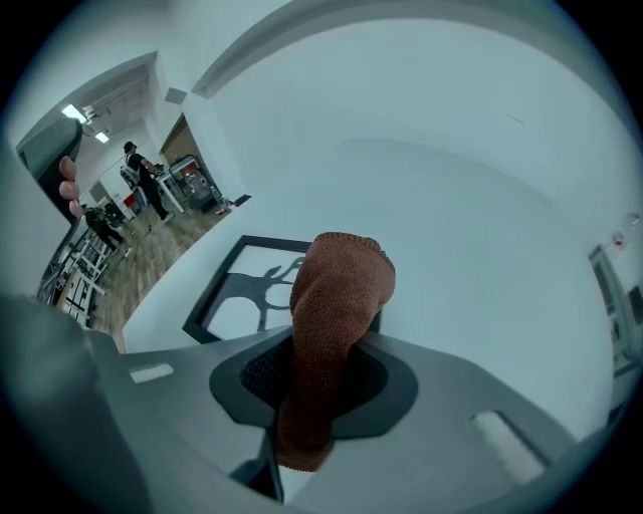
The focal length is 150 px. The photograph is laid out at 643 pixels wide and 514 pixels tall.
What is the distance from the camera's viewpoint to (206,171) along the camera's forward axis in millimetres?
1644

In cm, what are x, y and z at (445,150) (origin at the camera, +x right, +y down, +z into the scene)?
(53.4, -44.4, 46.4)

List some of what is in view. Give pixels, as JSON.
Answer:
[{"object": "rust-brown cloth", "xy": [338, 302]}]

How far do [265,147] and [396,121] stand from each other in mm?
965

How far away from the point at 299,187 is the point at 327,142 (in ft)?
2.239

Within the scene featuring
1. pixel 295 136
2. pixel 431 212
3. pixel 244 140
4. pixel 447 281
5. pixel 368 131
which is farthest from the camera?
pixel 244 140

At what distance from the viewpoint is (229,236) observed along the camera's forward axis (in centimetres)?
22.9

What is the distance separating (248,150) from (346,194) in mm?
1386

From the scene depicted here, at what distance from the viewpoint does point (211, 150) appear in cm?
115.4

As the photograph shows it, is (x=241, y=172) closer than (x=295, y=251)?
No

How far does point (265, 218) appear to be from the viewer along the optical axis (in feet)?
0.803

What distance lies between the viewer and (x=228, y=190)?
151.3 cm

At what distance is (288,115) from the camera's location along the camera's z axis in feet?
2.410

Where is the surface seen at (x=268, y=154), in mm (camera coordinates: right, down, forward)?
(-422, -803, 1061)

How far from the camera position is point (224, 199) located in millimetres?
1687

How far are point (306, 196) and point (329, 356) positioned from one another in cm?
26.2

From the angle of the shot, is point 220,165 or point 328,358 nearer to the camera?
point 328,358

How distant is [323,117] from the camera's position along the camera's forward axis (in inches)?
25.94
